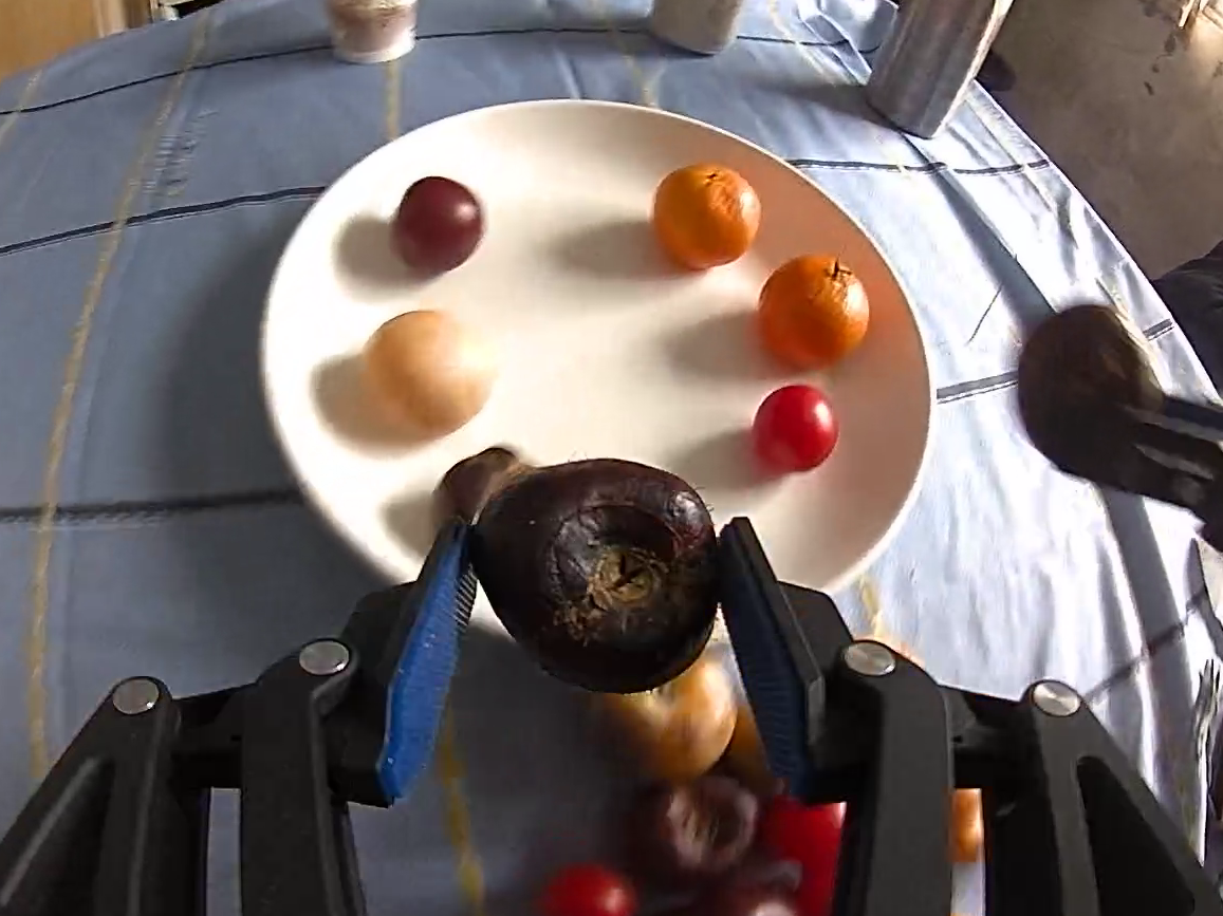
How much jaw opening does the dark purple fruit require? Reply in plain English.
About 4.2 cm.
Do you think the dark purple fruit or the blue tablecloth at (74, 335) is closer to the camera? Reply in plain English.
the dark purple fruit
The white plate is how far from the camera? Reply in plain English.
About 30.6 cm from the camera.
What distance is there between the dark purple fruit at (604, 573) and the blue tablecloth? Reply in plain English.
Roughly 27.7 cm in a straight line.
